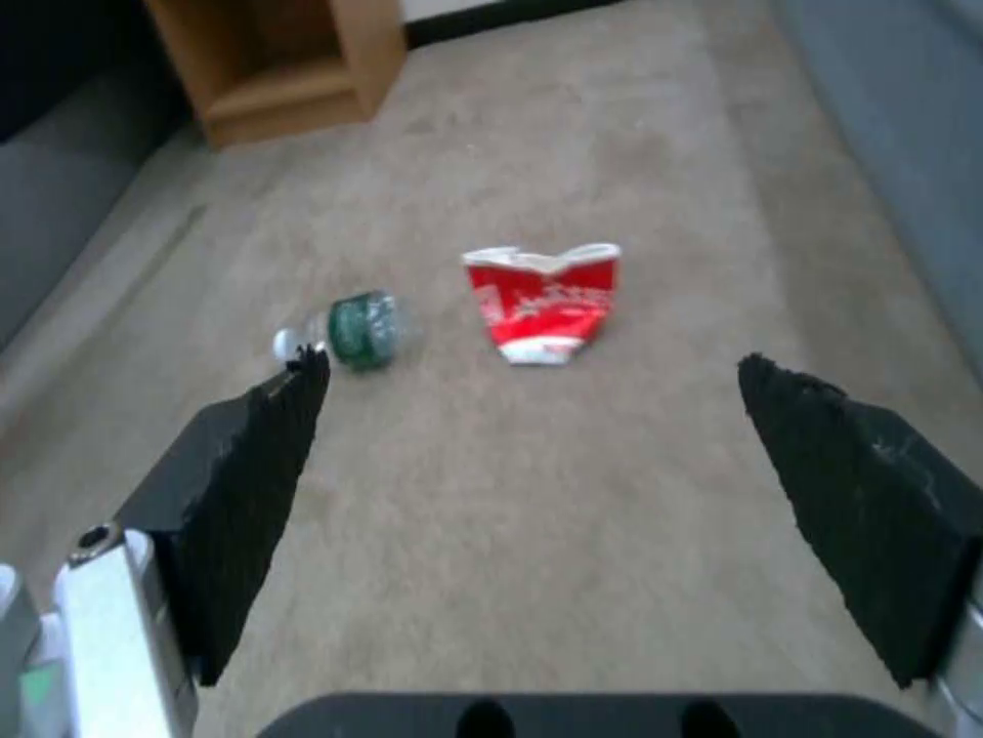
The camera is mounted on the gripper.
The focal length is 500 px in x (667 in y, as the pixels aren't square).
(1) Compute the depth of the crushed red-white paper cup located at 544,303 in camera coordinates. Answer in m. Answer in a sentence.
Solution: The distance between the lens and the crushed red-white paper cup located at 544,303 is 0.532 metres.
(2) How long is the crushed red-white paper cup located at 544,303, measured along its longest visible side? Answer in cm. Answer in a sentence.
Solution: The longest side of the crushed red-white paper cup located at 544,303 is approximately 14.5 centimetres.
